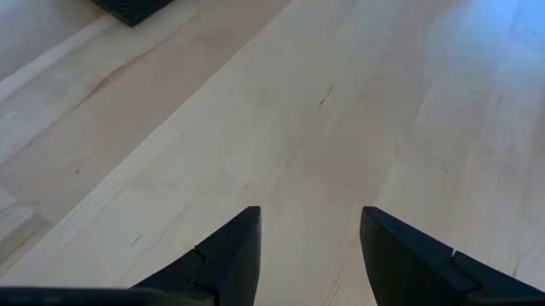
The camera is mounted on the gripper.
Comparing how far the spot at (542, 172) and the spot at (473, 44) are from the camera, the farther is the spot at (473, 44).
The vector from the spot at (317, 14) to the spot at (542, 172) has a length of 224 millimetres.
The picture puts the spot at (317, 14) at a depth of 300 millimetres.
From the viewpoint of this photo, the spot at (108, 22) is 246 millimetres away.
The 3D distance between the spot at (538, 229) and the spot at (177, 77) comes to 274 millimetres.
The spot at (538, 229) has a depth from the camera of 235 millimetres.
